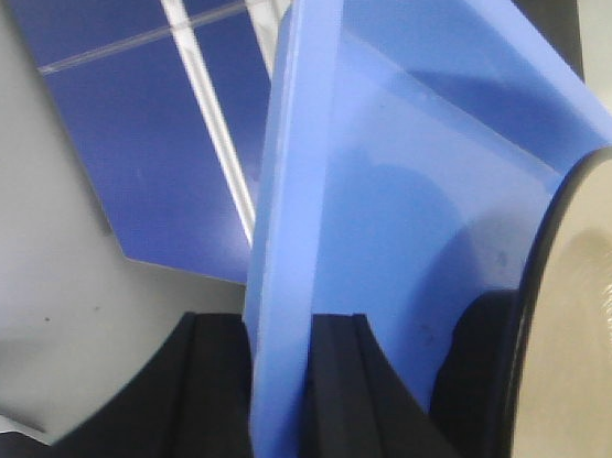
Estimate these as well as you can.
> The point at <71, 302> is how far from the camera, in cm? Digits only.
108.9
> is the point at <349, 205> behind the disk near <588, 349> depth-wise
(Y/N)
N
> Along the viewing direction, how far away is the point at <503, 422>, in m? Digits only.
0.139
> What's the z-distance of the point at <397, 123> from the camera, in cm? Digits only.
21.8
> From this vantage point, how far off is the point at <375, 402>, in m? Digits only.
0.086
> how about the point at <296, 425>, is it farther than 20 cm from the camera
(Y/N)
N
